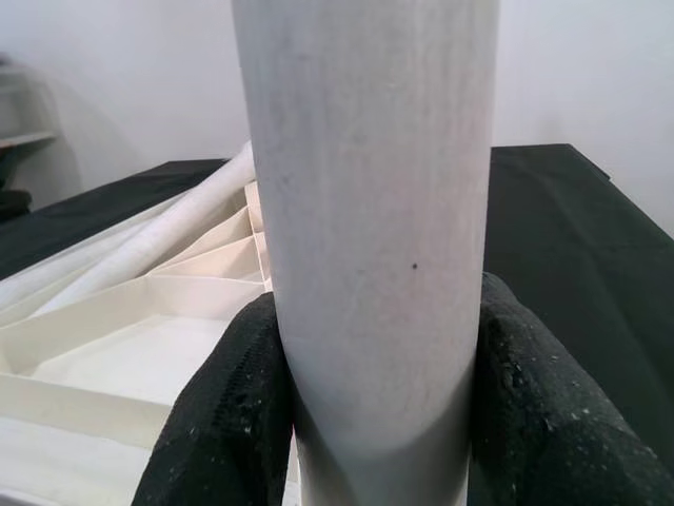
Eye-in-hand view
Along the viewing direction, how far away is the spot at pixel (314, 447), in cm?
7.3
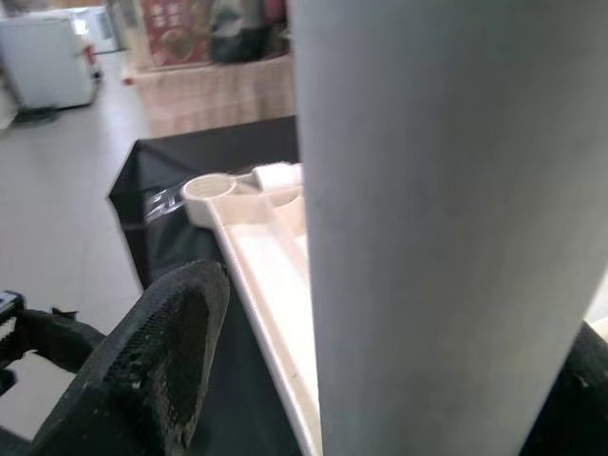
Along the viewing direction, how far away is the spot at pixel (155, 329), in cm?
6.7
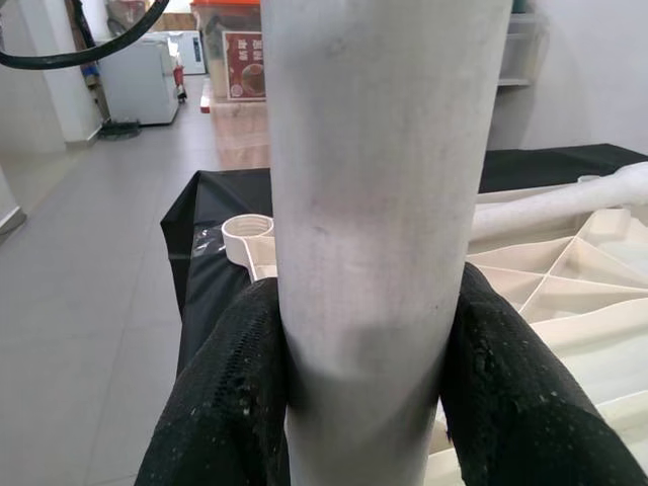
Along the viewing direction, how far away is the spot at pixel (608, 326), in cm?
30.5
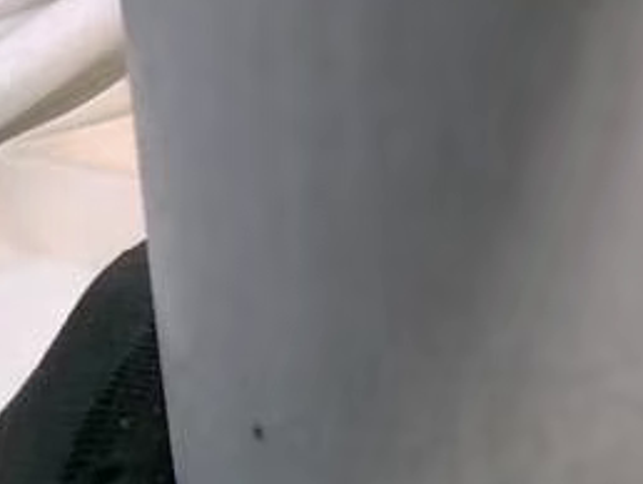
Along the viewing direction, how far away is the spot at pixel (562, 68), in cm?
5.4
